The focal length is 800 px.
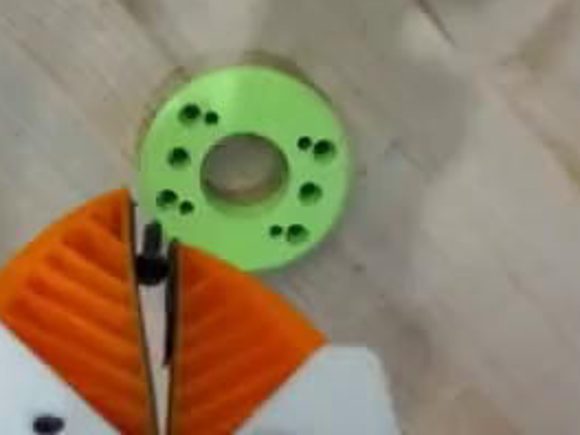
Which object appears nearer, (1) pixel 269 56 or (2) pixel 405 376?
(1) pixel 269 56

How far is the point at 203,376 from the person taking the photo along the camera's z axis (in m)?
0.155

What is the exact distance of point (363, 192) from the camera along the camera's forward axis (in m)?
0.366

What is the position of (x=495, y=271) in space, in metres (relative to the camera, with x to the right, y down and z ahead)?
(0.091, 0.024, 0.383)

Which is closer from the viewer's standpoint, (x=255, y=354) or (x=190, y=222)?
(x=255, y=354)

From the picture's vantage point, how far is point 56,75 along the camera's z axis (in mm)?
337

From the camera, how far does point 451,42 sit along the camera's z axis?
349 mm

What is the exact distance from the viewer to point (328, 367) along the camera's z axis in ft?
0.510

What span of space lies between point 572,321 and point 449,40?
14.4 cm

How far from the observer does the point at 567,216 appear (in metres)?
0.377

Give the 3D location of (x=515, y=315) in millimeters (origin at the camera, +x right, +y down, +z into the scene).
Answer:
(101, 45, 390)

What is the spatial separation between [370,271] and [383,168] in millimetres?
49

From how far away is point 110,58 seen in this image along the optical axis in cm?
33.7

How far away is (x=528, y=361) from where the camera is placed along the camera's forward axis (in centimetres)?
39.8

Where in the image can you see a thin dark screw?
[154, 266]

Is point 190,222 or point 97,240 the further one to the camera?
point 190,222

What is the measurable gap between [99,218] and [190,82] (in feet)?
0.515
